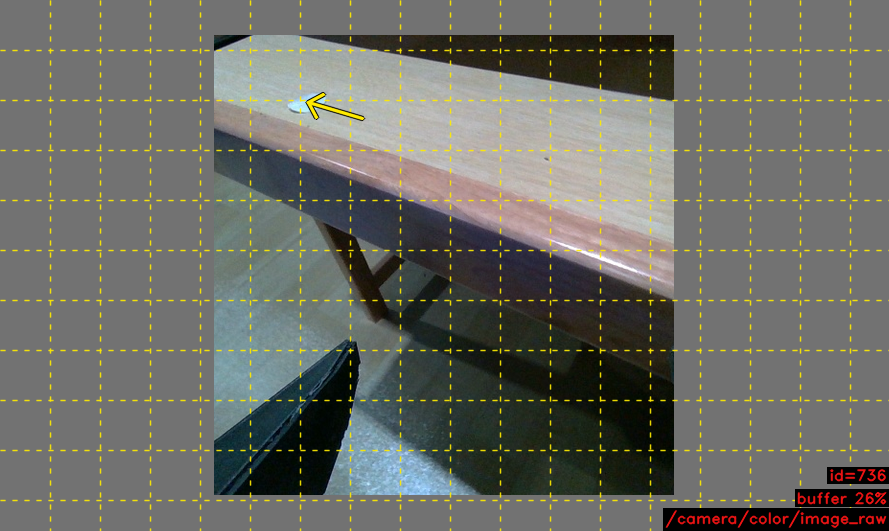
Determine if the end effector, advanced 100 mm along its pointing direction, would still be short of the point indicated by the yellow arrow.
yes
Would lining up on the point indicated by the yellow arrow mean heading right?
no
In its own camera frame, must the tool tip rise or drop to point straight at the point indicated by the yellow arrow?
up
